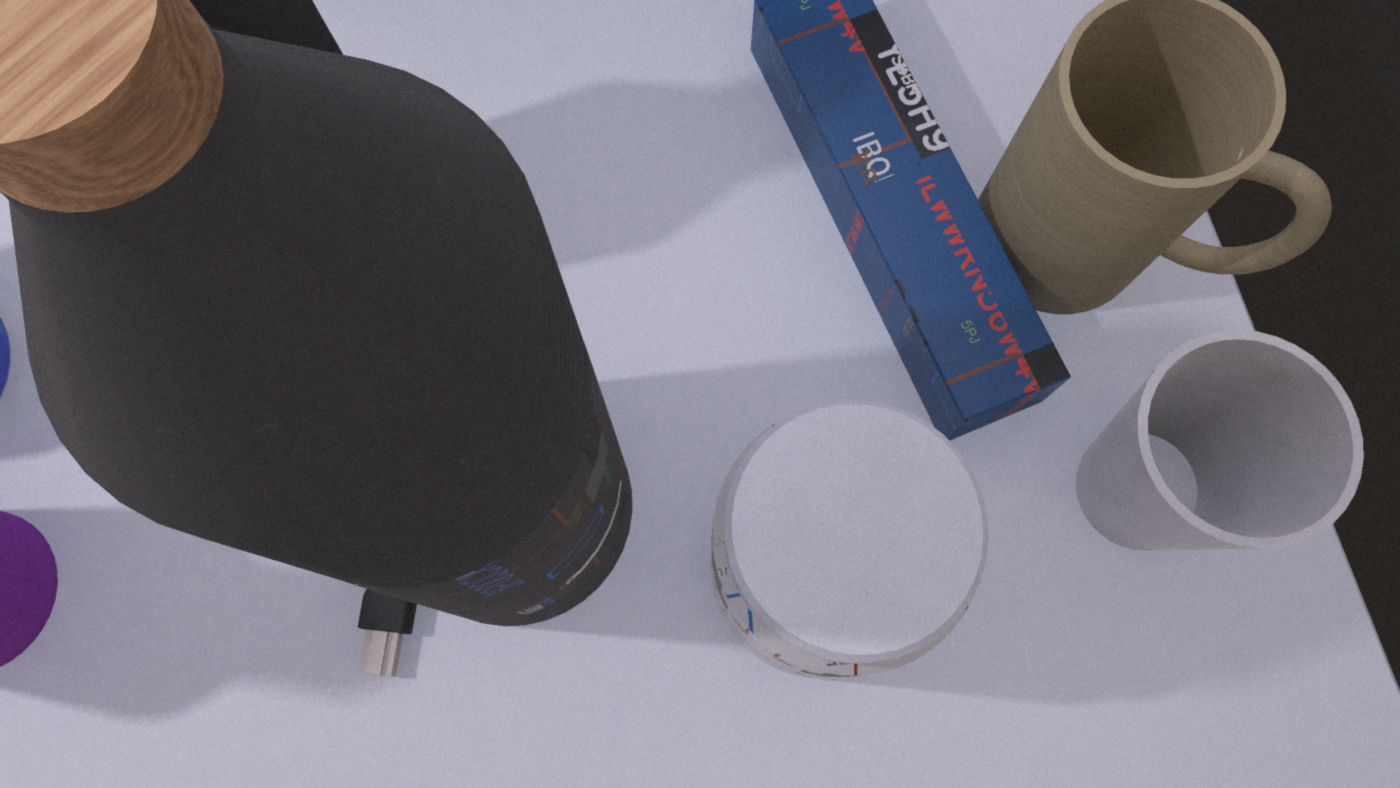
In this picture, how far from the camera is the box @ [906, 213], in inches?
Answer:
~15.8 in
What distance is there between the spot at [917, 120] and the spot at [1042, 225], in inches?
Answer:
~2.6 in
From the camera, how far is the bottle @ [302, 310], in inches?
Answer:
~5.8 in
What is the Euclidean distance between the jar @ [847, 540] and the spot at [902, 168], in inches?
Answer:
~6.6 in
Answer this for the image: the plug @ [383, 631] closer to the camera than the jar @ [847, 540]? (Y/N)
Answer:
N
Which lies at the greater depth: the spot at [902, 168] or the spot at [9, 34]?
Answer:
the spot at [902, 168]
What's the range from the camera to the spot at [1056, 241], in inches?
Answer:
~14.9 in
